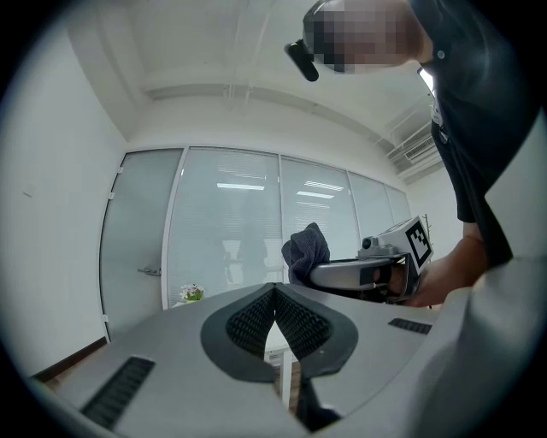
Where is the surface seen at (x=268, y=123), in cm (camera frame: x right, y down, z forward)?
(-5.3, -131.2, 150.2)

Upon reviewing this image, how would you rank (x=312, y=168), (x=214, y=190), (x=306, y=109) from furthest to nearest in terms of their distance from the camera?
(x=306, y=109), (x=312, y=168), (x=214, y=190)

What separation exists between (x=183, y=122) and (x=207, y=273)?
1.817 metres

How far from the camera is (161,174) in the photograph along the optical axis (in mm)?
1050

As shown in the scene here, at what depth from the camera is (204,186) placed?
1152 mm

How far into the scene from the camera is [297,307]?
0.235 ft

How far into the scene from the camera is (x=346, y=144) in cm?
179.6

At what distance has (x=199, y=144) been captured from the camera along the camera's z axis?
3.951 ft

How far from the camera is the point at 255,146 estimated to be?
1367mm

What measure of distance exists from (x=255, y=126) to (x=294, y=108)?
90.6cm

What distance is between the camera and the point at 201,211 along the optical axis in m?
1.099

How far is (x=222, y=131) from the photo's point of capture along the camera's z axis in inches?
51.79

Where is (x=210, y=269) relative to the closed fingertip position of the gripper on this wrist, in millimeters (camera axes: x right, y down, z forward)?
(-545, 374, 907)

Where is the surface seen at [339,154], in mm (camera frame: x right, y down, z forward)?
(1002, -992, 1679)

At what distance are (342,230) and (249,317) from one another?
1560mm

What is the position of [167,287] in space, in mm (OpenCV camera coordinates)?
(-921, 580, 865)

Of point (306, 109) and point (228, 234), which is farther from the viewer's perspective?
point (306, 109)

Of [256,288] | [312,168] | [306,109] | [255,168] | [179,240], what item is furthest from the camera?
[306,109]

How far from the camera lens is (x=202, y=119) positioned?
129.0 centimetres

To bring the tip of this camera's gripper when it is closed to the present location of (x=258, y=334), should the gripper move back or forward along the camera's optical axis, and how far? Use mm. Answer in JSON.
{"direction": "back", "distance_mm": 37}

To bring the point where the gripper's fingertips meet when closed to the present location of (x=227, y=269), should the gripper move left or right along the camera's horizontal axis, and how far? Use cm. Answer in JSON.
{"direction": "left", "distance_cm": 39.9}

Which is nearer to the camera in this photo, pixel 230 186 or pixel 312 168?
pixel 230 186

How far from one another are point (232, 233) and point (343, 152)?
6.416 feet

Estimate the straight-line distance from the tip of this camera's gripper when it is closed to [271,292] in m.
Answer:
0.019

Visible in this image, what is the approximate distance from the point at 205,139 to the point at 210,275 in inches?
57.16

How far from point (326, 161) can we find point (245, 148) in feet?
3.441

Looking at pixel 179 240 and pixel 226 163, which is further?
pixel 226 163
